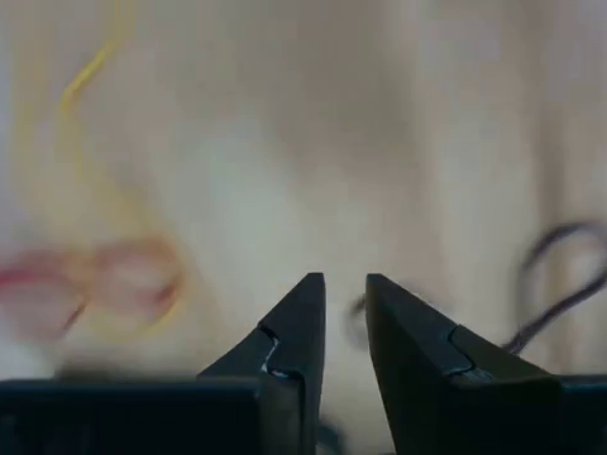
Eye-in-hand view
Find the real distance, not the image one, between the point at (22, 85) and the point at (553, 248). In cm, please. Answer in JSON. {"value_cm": 18.5}
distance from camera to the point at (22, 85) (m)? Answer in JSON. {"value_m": 0.125}
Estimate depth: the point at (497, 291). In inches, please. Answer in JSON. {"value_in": 6.2}
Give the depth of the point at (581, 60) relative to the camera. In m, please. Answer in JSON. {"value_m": 0.117}
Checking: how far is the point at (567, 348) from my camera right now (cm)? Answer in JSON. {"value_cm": 17.1}
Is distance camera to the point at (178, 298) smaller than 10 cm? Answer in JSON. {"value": false}
